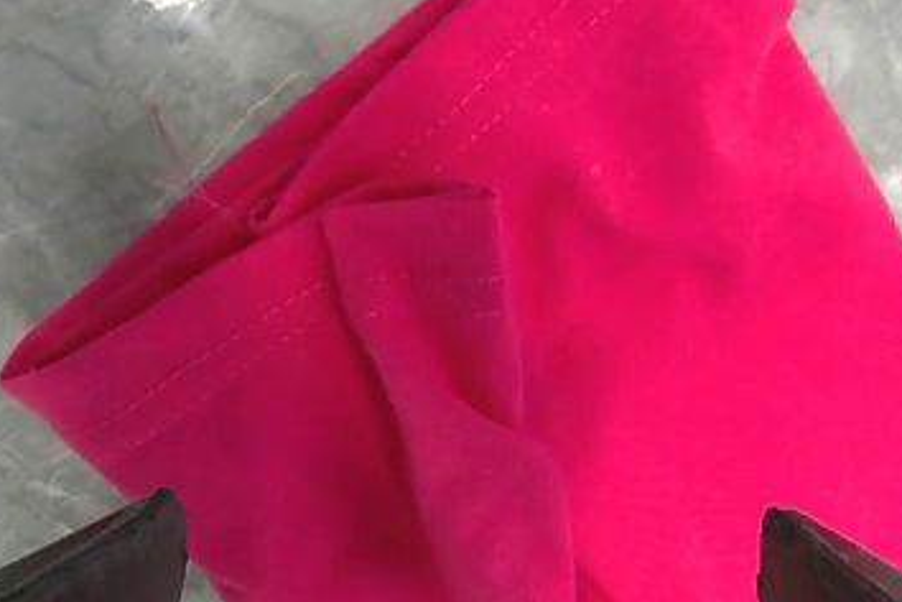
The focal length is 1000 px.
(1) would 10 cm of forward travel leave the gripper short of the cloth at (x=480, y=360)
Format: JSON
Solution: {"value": false}
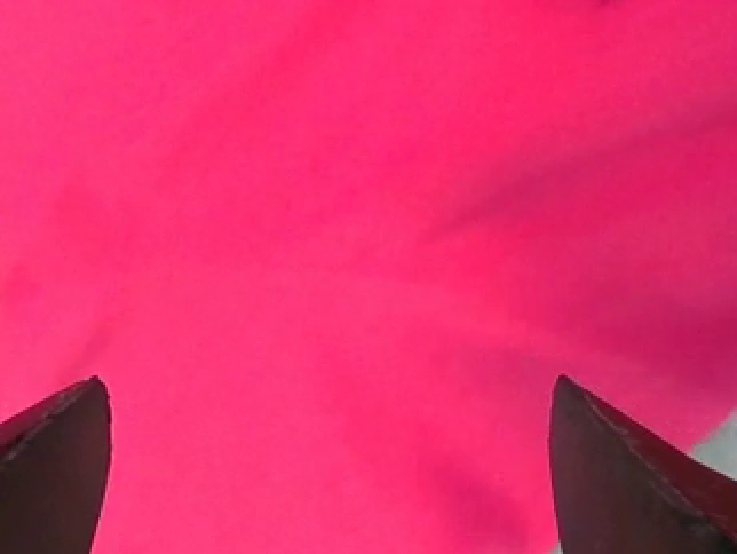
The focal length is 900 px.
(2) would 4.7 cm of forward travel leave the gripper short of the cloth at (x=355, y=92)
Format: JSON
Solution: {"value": true}
